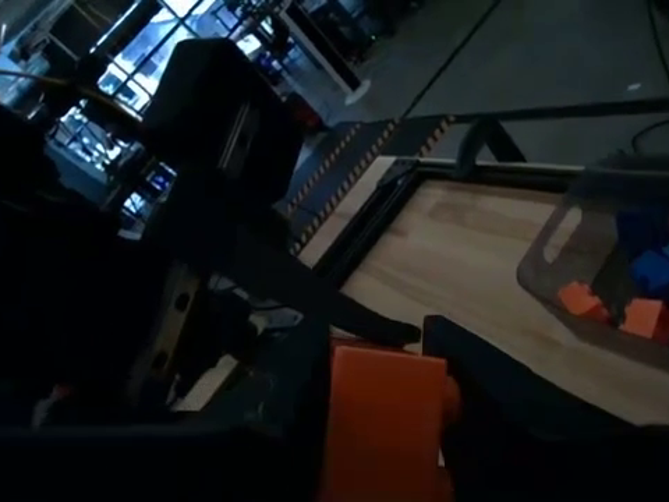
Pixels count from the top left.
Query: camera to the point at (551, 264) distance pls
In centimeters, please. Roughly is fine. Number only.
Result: 37
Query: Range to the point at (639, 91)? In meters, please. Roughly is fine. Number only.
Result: 1.70
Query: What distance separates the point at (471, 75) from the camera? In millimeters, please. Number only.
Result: 2743
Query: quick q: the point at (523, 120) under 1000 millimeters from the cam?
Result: No
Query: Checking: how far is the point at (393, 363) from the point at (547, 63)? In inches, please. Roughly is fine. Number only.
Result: 103
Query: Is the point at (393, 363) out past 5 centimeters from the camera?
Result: Yes
